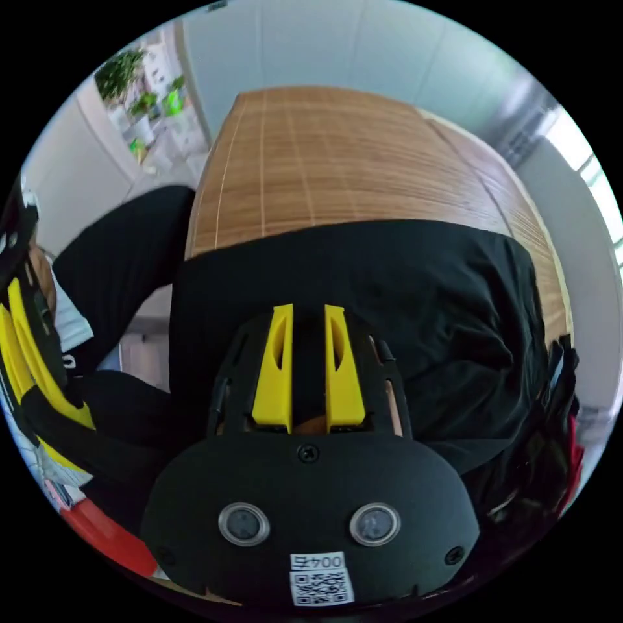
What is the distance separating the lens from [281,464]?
0.138 feet

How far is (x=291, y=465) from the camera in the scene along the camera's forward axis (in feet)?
0.137

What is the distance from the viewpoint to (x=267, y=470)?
4.0 cm
